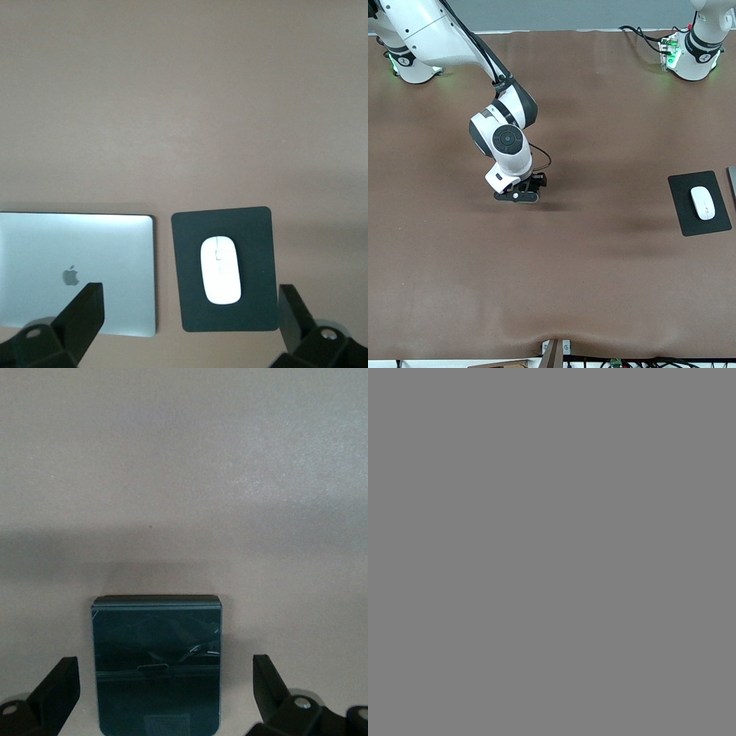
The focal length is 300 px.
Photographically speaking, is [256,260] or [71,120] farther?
[71,120]

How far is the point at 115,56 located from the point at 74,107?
0.356ft

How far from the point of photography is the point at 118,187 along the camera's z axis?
0.51m

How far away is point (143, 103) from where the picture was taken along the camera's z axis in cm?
49.3

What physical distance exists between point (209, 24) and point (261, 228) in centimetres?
33.4

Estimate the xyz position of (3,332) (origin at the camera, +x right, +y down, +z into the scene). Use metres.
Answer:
(-0.335, 0.278, 0.577)

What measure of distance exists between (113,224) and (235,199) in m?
0.21

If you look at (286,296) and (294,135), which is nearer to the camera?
(286,296)

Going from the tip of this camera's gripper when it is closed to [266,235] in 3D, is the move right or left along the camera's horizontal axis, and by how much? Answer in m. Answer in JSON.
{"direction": "right", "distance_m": 0.129}

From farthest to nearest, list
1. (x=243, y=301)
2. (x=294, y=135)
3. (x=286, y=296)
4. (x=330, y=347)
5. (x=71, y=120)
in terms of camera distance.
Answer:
(x=71, y=120)
(x=243, y=301)
(x=294, y=135)
(x=286, y=296)
(x=330, y=347)

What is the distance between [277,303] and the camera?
0.47m

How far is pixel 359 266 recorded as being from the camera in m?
0.44

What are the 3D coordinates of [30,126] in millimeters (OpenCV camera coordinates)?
(-265, -100, 536)

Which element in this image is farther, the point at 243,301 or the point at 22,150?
the point at 22,150

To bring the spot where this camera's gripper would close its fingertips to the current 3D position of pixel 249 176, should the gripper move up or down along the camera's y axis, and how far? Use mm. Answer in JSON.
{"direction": "up", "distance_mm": 76}

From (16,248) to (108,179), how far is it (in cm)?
21.4

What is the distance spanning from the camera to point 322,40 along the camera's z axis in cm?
43.2

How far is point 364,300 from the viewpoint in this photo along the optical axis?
44.5 centimetres

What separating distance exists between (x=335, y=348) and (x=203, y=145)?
1.324 ft

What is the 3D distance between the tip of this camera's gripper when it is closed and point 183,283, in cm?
35.3

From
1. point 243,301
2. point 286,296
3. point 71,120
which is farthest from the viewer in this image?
point 71,120

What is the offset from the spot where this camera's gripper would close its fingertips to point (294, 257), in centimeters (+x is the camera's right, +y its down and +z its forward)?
(17.3, 5.4, 29.8)

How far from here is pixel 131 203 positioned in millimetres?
510

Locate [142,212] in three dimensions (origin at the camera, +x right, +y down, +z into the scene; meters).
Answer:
(-0.069, 0.048, 0.507)

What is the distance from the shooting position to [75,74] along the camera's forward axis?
1.684 ft

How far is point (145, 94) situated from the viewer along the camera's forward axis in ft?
1.61

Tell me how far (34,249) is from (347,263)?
0.53 meters
